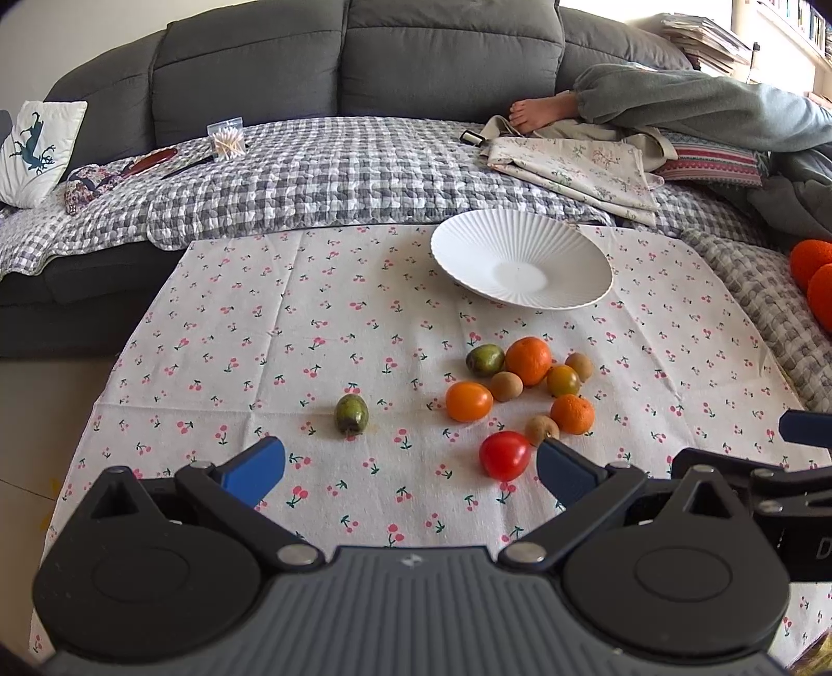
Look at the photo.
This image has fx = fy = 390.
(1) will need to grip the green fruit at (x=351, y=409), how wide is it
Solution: Just about 26mm.
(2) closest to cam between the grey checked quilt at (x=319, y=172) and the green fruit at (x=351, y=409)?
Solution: The green fruit is nearer the lens.
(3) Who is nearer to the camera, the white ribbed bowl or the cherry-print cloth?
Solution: Should be the cherry-print cloth.
